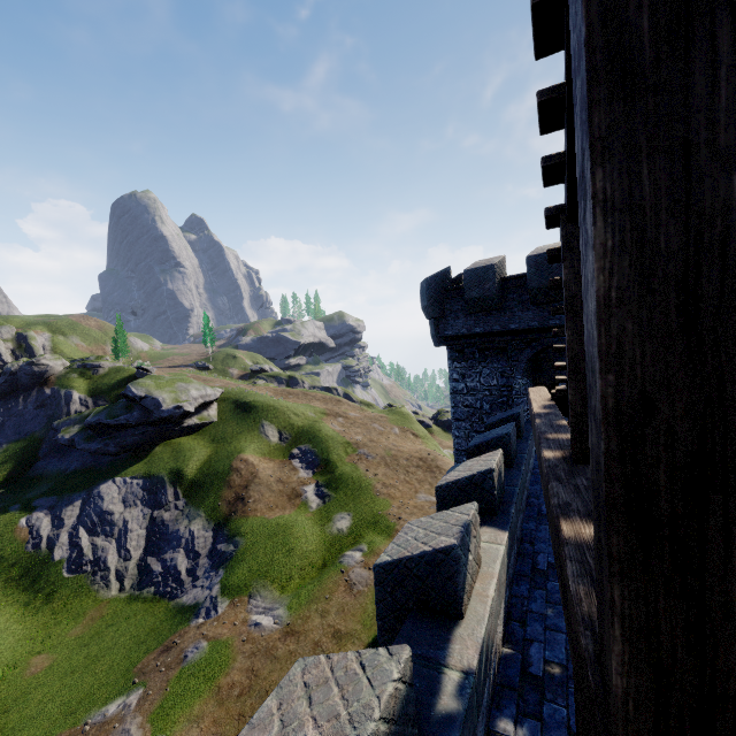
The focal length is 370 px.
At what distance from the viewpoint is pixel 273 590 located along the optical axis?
25.2 metres

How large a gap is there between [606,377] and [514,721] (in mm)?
5811

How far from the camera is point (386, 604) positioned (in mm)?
5094

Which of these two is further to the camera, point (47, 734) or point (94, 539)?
point (94, 539)

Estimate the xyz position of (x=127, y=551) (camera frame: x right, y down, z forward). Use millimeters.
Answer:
(-21952, 16713, 33531)

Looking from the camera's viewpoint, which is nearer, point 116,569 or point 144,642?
point 144,642

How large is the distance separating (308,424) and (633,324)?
48629 mm

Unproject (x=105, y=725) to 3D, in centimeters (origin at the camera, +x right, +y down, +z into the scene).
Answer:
(-1270, 1725, 1778)

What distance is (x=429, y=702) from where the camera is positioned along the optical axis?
361 centimetres

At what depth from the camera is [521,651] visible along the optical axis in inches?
211

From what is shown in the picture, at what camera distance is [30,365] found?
52.1 metres

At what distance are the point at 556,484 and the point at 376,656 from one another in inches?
89.6

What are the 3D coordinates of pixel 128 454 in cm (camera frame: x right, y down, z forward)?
(-2726, 987, 4184)

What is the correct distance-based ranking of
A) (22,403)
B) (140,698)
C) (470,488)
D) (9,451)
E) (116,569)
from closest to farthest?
1. (470,488)
2. (140,698)
3. (116,569)
4. (9,451)
5. (22,403)

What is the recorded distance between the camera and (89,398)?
50.5m

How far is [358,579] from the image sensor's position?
78.4ft

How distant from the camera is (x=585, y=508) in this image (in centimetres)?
180

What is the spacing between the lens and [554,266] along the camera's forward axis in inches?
516

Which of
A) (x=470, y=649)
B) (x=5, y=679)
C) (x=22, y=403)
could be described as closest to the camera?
(x=470, y=649)

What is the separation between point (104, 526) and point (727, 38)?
149 feet

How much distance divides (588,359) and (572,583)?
92 cm

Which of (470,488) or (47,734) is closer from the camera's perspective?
(470,488)

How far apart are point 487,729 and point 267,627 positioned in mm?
21352
